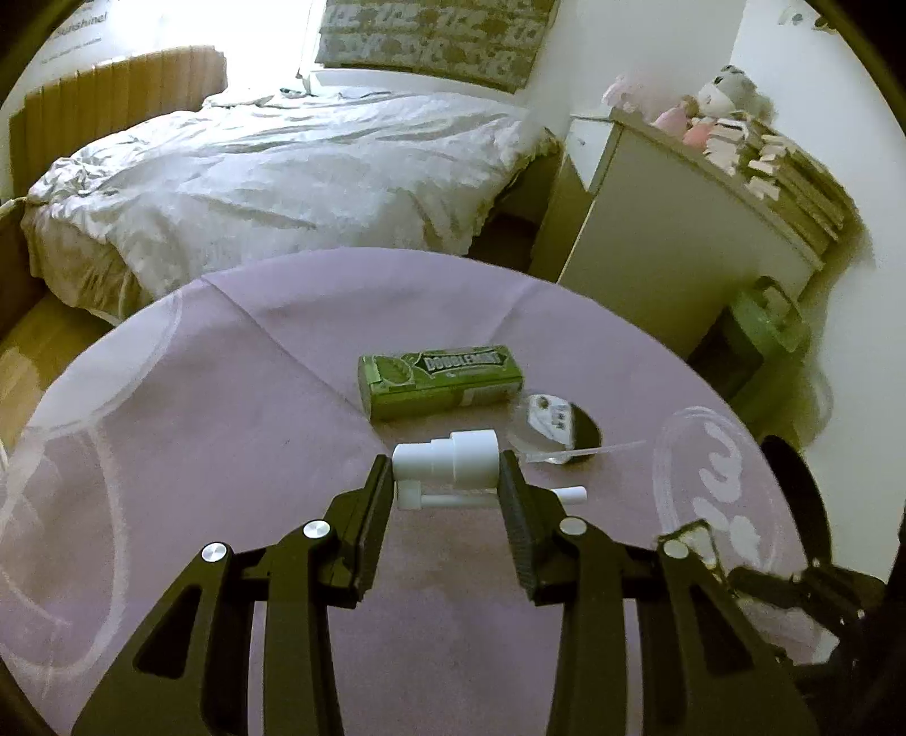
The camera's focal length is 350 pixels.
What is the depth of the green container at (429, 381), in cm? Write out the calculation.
True size ≈ 3.1 cm
Edges: (438, 350), (443, 410)
Size in pixels = √((443 − 438)² + (410 − 350)²) = 60 px
Distance from the camera = focal length × true size ÷ size in pixels = 350 × 3.1 ÷ 60 = 18.1 cm
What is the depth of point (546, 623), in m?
0.115
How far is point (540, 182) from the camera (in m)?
1.479
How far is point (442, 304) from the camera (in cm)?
22.9
